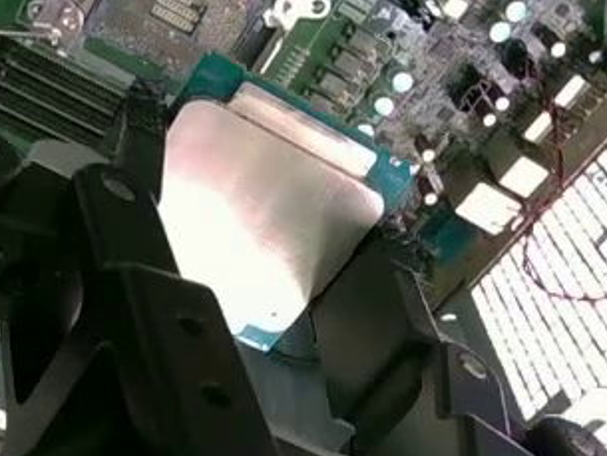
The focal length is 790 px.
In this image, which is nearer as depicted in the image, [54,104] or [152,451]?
[152,451]

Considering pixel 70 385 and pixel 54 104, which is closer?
pixel 70 385

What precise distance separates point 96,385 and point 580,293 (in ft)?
0.798

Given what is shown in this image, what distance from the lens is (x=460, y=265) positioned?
364mm

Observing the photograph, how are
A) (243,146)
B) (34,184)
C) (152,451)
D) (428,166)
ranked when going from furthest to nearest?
(428,166) > (243,146) > (34,184) > (152,451)

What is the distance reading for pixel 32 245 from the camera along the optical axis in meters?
0.100

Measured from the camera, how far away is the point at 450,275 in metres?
0.367

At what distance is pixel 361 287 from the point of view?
14.9 cm

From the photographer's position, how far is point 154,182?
0.387 ft

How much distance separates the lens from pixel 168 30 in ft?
1.014

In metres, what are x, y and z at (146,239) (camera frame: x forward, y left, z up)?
(0.098, 0.020, -0.001)

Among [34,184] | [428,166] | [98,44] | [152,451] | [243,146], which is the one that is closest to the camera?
[152,451]

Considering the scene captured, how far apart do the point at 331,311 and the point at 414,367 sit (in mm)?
31

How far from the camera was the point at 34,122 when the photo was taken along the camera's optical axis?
32.5cm

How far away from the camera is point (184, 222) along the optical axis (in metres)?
0.146

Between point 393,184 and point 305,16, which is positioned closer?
point 393,184

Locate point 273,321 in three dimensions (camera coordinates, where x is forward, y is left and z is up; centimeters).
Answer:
(16.2, 0.6, -1.9)

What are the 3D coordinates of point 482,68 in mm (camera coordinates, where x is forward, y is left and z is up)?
(337, -72, 65)

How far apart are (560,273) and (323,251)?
0.182 meters

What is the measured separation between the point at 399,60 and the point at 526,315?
0.113m

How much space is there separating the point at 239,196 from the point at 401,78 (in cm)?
19.5

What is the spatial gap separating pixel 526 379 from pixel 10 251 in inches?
9.42

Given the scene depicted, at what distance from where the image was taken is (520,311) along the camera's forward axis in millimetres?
320
